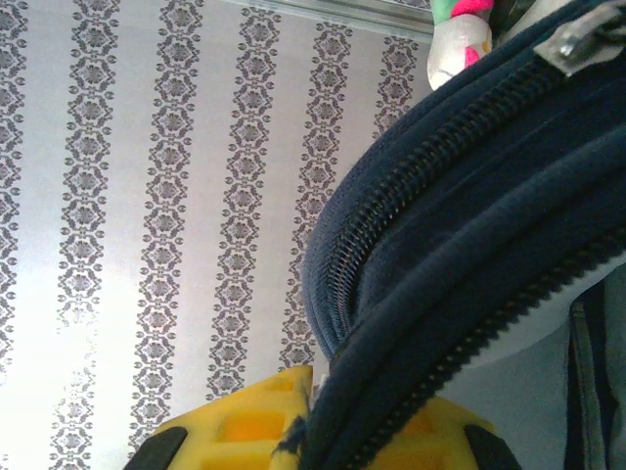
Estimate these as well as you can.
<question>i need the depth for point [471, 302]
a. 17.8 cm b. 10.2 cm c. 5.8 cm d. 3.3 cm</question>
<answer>c.</answer>
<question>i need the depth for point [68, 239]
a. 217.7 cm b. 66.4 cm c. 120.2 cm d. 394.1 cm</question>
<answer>b.</answer>
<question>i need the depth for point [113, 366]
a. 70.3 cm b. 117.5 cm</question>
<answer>a.</answer>
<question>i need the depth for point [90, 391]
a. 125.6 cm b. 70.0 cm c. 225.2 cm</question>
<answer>b.</answer>
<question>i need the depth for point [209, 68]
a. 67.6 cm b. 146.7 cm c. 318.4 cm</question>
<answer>a.</answer>
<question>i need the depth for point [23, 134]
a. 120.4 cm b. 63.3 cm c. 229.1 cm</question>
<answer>b.</answer>
